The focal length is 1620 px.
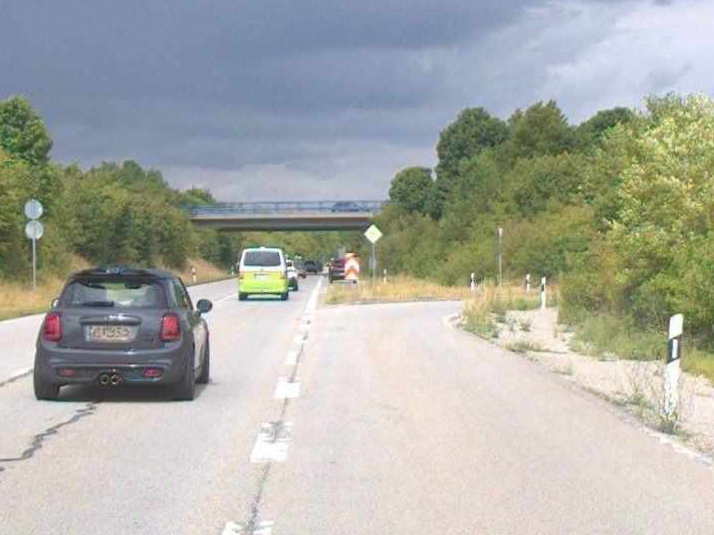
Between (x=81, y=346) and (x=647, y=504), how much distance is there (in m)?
8.12

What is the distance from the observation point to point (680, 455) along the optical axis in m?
12.5

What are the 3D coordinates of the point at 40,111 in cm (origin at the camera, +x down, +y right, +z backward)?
(-710, -1511, -7812)

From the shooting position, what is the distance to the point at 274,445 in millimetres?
13129

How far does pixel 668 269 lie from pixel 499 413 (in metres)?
17.1

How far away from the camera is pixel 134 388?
18788 mm

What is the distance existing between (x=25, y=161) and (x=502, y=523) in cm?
7026

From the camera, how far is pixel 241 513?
9.72m

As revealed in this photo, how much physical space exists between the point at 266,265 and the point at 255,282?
2.36ft

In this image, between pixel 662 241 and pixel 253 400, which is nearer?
pixel 253 400

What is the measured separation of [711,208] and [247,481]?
74.6 feet

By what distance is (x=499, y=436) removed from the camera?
13.9 m

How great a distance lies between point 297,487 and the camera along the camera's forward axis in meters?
10.7

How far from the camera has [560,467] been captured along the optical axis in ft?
38.6

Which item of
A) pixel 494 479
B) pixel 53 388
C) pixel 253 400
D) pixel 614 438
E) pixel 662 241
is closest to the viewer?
pixel 494 479

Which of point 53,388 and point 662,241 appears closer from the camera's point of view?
point 53,388

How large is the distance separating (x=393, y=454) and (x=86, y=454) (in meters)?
2.35

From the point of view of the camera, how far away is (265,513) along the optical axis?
9.66 meters

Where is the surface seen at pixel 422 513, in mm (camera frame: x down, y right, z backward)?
(1415, 397, -9769)

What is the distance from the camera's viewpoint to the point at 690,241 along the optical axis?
104 feet

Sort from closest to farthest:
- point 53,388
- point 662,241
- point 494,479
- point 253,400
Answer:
point 494,479 < point 253,400 < point 53,388 < point 662,241

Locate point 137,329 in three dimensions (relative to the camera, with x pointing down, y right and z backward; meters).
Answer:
(0.61, -2.26, -16.78)
